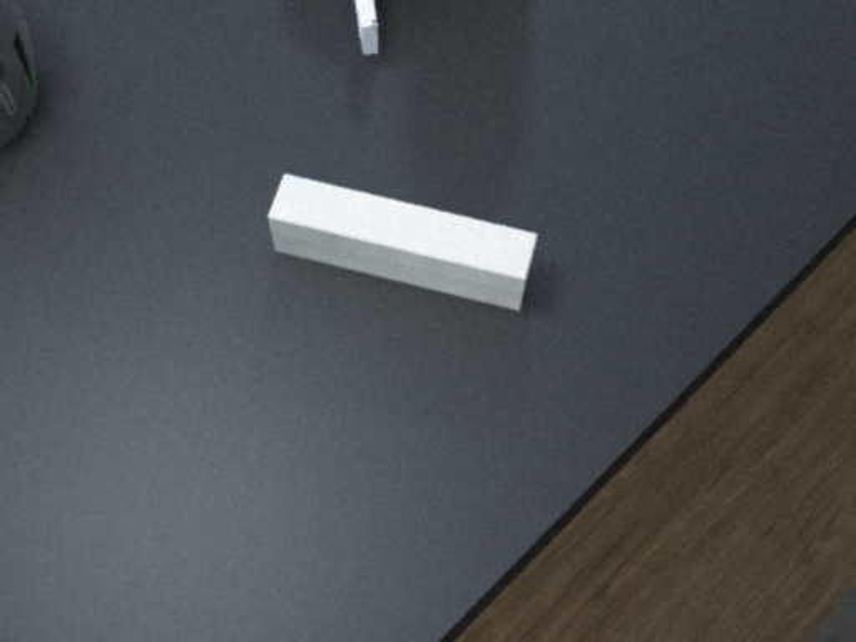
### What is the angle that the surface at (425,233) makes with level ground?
0 deg

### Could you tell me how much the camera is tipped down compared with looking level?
64 deg

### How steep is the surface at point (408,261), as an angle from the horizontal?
90 deg

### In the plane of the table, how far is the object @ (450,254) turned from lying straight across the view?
15 deg

